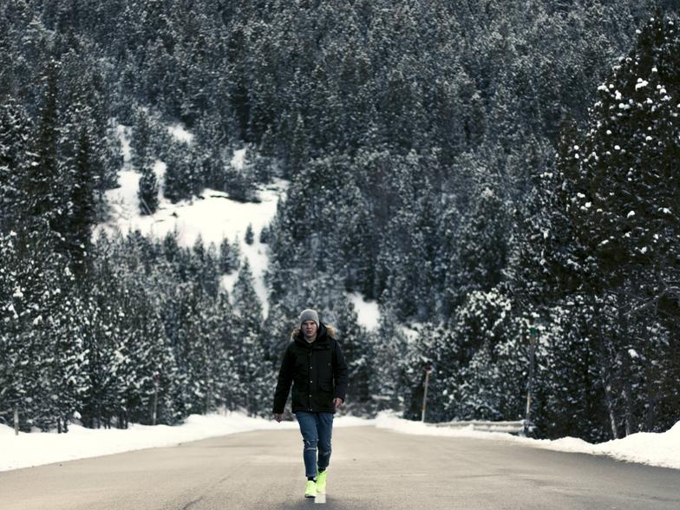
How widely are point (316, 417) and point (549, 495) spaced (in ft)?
10.1

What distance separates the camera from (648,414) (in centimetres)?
3684

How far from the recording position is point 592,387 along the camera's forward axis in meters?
42.9

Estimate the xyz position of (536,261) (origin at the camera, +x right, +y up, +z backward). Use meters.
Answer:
(8.09, -0.29, -37.50)

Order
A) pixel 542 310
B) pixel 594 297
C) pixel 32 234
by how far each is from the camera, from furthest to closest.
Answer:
pixel 32 234 → pixel 542 310 → pixel 594 297

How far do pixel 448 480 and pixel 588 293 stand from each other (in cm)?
2129

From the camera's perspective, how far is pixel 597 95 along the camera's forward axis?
27.9m

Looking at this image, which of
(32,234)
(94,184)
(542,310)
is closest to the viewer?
(542,310)

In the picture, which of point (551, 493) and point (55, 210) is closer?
point (551, 493)

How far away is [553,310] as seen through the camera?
153ft

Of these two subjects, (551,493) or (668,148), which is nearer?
(551,493)

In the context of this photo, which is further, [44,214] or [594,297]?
[44,214]

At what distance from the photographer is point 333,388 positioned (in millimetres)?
11167

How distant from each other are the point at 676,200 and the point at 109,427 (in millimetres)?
53431

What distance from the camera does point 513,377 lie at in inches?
2553

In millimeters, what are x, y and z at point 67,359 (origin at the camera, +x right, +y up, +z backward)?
(-16271, -6240, -53215)

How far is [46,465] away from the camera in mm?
19529

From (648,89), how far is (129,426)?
5651cm

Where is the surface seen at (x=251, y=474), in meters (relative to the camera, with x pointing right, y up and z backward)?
(-1.54, -3.80, -15.48)

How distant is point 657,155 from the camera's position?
1009 inches

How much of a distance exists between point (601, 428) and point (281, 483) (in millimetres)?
34416

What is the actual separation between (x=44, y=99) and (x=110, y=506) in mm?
73750

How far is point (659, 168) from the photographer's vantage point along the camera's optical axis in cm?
2549
